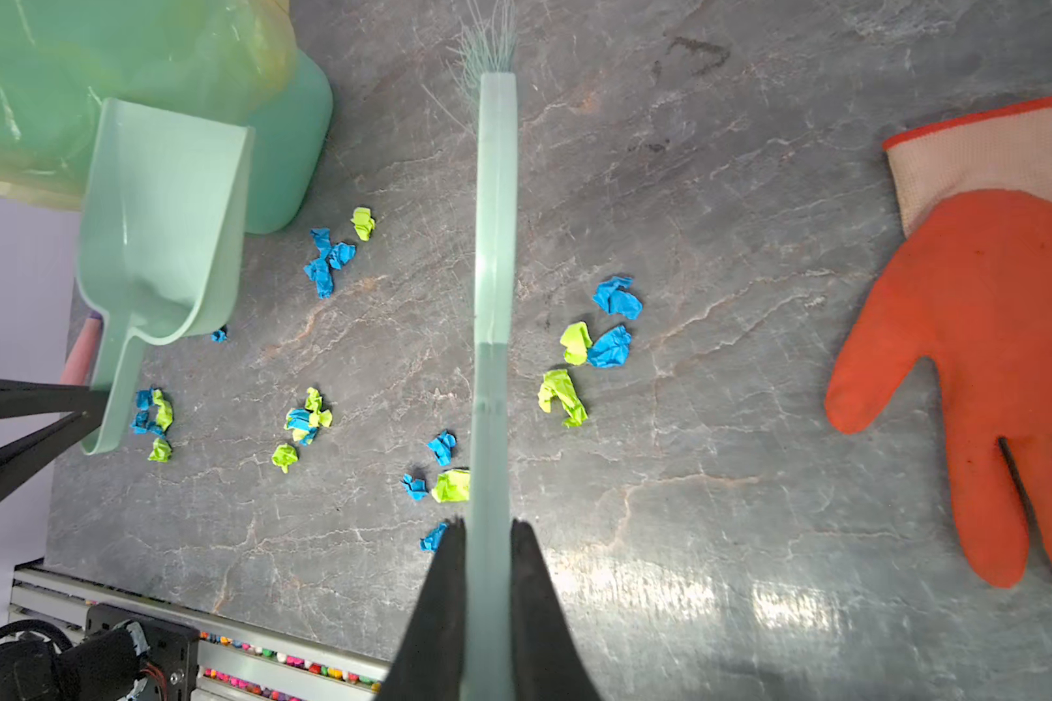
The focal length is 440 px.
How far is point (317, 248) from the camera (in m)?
0.45
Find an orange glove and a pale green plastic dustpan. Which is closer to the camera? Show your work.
Orange glove: pixel (987, 293), depth ~ 21.4 cm
Pale green plastic dustpan: pixel (169, 171), depth ~ 28.4 cm
Comparison: 21.4 < 28.4
Answer: orange glove
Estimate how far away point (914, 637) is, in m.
0.23
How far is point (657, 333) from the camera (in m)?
0.30
